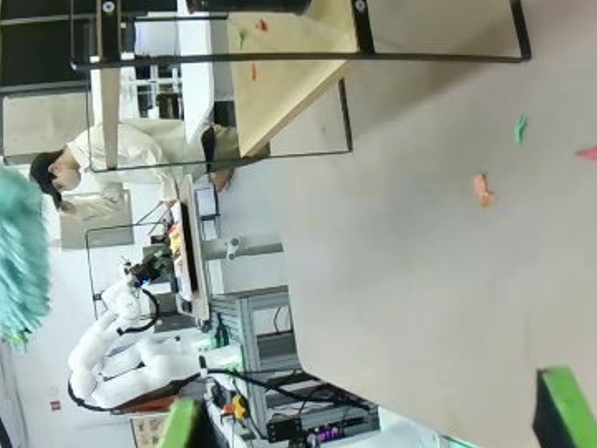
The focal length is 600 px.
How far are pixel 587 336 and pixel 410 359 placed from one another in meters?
0.330

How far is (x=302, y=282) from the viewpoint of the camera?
113.1 centimetres

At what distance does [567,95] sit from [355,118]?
0.416 m

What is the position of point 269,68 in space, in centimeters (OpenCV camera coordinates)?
(-3.3, -16.9, 63.8)

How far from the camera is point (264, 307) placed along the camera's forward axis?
2.632 meters

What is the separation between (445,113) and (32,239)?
42.4 cm

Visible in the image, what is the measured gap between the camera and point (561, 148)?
44.5 centimetres

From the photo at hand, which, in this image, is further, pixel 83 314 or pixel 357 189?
pixel 83 314

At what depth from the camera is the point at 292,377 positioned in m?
2.403

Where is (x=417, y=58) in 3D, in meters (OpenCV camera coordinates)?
(0.086, -0.122, 0.423)

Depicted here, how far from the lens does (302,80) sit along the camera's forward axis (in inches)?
21.28

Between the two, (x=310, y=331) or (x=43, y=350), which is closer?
(x=310, y=331)

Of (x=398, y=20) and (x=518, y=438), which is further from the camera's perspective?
(x=398, y=20)

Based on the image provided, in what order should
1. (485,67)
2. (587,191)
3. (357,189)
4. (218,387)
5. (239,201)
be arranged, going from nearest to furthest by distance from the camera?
(587,191) → (485,67) → (357,189) → (218,387) → (239,201)

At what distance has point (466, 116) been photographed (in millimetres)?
567

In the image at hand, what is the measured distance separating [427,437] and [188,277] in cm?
163.5

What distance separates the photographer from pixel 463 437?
0.633 meters

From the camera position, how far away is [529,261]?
49.9 cm

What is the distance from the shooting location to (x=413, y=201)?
2.266 feet

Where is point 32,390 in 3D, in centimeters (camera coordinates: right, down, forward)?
(-276.3, 170.3, 558.6)

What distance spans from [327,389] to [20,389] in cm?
436.7

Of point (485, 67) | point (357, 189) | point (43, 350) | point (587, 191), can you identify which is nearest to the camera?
point (587, 191)

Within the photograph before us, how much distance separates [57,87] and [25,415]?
3422 mm
